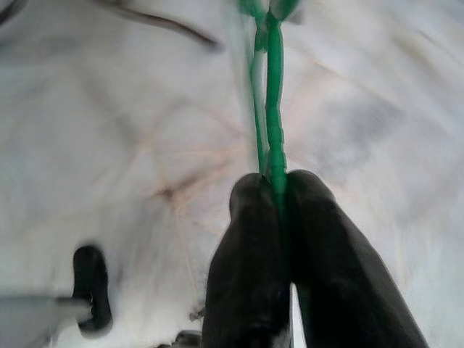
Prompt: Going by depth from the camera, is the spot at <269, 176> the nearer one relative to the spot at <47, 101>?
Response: Yes

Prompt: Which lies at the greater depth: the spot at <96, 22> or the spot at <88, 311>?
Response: The spot at <96, 22>

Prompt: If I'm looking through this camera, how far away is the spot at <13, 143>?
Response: 83.4 cm

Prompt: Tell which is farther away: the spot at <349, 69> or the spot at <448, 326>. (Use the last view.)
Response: The spot at <349, 69>

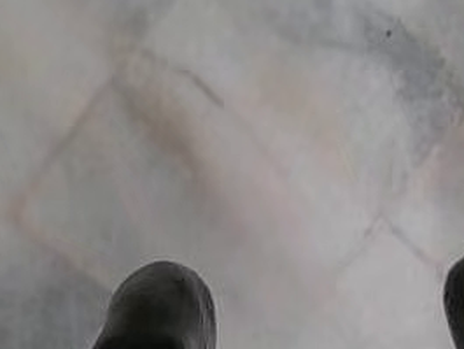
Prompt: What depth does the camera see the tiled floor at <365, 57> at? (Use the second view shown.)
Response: 67.1 cm

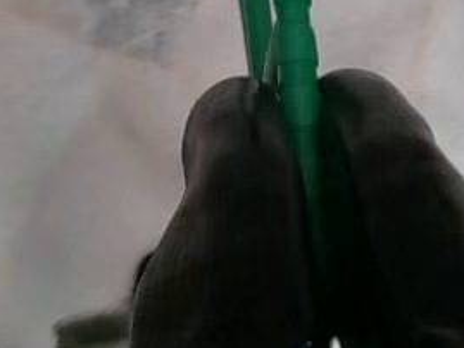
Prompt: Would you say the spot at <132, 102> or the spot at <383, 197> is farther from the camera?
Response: The spot at <132, 102>

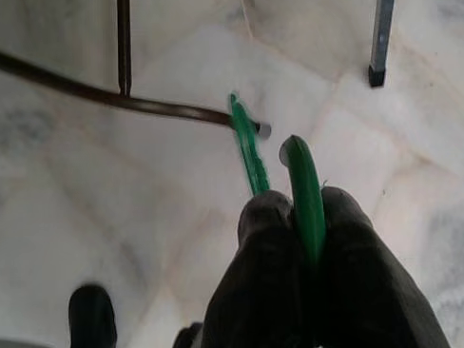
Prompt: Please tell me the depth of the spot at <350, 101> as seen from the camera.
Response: 65.8 cm

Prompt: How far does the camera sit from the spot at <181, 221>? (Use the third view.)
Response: 7.0 cm

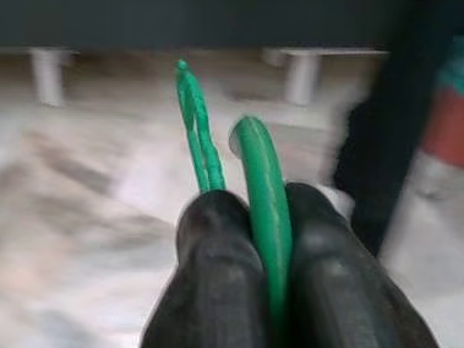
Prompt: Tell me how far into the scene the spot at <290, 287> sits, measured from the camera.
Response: 6.9 cm

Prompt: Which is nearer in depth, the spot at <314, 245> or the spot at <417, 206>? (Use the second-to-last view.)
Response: The spot at <314, 245>

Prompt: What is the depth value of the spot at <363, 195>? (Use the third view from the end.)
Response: 6.9 cm

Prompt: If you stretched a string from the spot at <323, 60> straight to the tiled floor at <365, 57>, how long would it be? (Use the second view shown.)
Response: 3.9 cm

